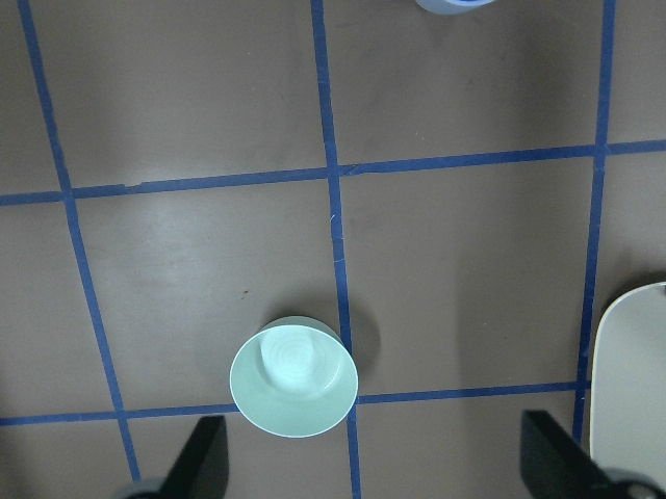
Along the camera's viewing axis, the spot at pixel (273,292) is 47.2 cm out.
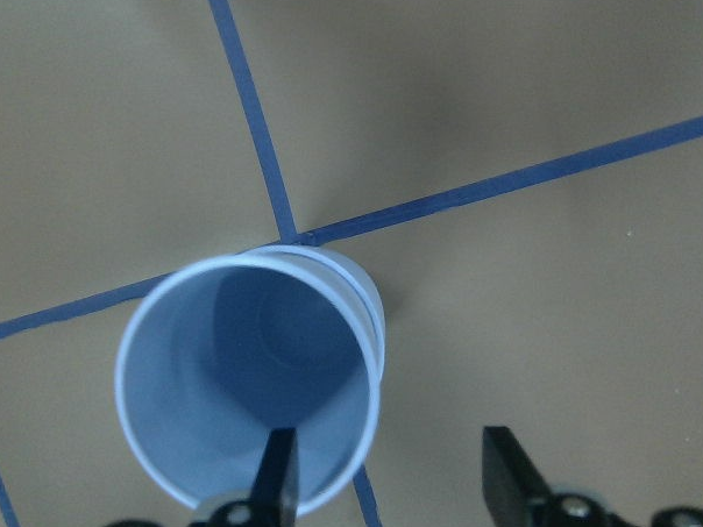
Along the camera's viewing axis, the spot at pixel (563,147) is 28.3 cm out.
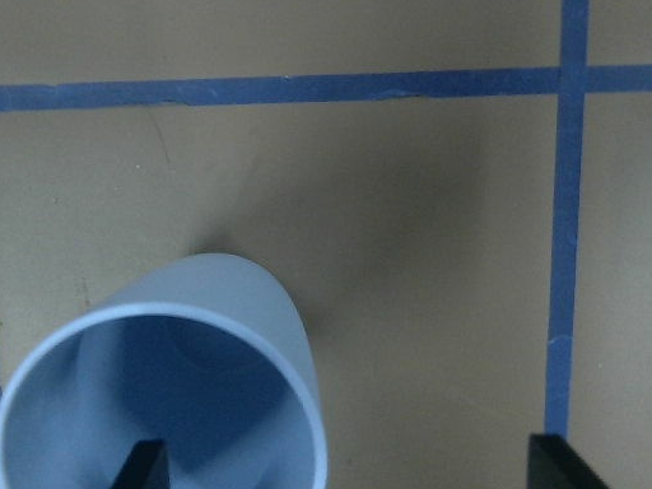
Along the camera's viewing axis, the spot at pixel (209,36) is 21.7 cm out.
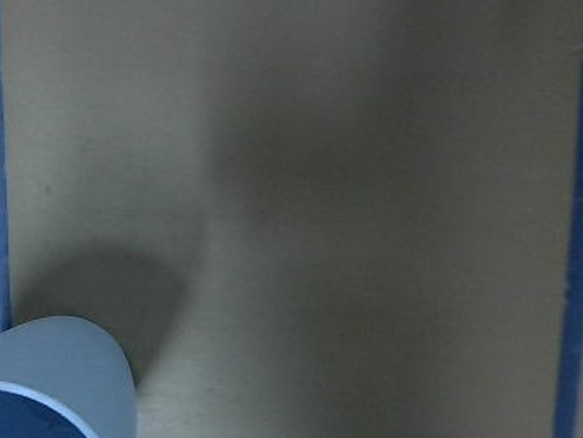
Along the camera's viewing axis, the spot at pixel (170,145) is 31.0 cm out.
